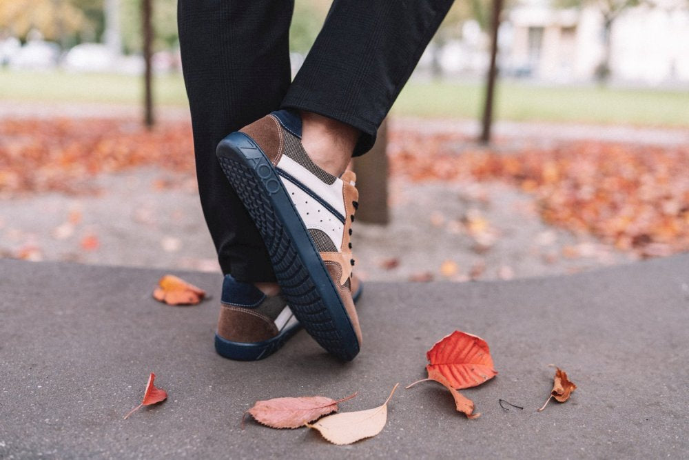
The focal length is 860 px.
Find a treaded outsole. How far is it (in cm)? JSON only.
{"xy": [287, 246], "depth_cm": 88.6}
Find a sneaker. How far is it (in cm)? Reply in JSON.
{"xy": [300, 224], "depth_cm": 88.9}
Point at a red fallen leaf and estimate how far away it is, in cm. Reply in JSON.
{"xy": [293, 411], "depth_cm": 88.0}
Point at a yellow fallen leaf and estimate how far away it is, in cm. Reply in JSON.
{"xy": [353, 424], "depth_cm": 86.8}
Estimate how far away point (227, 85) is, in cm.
92.4
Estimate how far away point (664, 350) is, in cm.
105.9
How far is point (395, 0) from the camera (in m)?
0.902
